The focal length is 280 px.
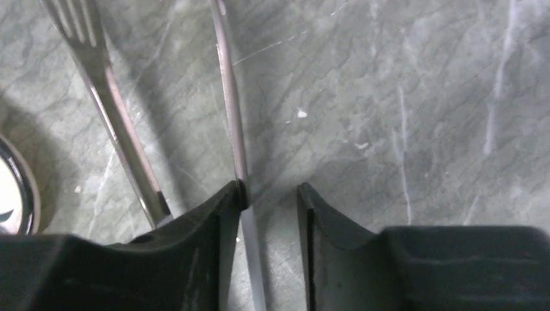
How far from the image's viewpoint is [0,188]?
0.524 ft

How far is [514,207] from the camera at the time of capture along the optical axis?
14.8cm

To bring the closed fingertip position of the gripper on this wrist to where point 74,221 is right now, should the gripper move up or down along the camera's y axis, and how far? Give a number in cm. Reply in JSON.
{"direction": "down", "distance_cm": 2.1}

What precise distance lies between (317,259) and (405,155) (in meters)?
0.09

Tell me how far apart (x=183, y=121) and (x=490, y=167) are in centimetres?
16.4

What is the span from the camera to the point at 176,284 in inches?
2.41

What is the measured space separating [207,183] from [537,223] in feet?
0.59

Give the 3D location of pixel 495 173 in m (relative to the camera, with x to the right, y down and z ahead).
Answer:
(0.113, 0.010, 0.146)

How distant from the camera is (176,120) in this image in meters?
0.15

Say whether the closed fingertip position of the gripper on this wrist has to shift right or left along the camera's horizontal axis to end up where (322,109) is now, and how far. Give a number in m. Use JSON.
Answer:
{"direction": "right", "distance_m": 0.028}

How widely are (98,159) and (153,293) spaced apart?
12.9 cm

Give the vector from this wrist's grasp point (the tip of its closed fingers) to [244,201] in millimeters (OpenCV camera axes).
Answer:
(-14, 7, 4)

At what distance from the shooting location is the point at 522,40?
0.14m

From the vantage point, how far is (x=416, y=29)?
5.43 inches

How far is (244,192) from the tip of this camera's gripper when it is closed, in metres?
0.01

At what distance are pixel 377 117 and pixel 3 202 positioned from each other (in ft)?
0.71

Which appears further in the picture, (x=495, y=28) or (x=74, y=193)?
(x=74, y=193)

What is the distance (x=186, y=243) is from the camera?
71 millimetres

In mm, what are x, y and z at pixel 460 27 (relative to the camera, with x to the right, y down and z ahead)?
(89, -62, 137)

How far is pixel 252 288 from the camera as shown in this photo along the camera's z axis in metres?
0.16

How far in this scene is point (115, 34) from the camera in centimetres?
14.5

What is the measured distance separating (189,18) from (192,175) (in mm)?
82

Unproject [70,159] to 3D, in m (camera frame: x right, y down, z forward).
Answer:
(-0.118, 0.003, 0.157)

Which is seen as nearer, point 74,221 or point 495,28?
point 495,28
